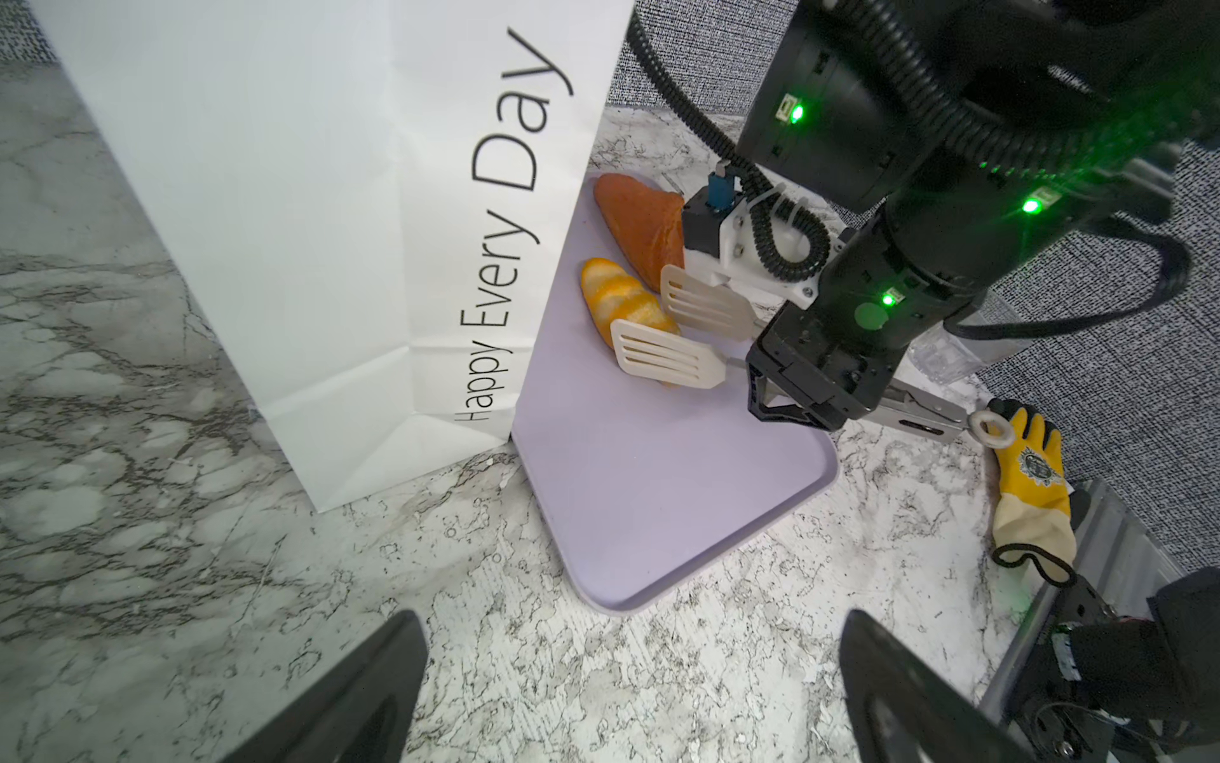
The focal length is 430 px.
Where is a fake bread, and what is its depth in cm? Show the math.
Position in the image: (617, 297)
Edge pixels: (595, 326), (644, 288)
Size in the image = sqrt((644 - 595)**2 + (326 - 288)**2) = 62 px
Real size ~ 5.1 cm
Depth = focal length * real size / size in the image = 430 * 5.1 / 62 = 35.4 cm
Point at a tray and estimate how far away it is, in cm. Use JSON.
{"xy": [659, 503], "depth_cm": 31.0}
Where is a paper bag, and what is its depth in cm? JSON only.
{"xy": [297, 231], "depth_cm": 11.3}
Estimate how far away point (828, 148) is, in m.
0.154
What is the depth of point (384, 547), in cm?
23.9
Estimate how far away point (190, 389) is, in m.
0.244
